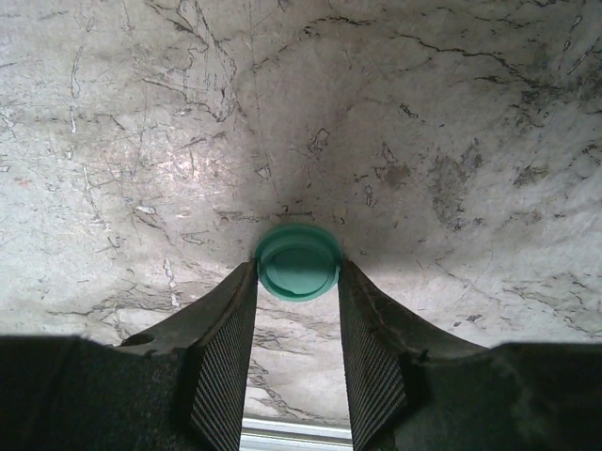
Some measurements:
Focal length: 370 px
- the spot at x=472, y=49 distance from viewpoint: 10.7 centimetres
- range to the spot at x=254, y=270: 13.4 centimetres
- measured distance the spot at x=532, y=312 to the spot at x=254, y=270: 12.5 centimetres
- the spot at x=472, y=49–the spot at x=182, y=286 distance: 13.9 centimetres
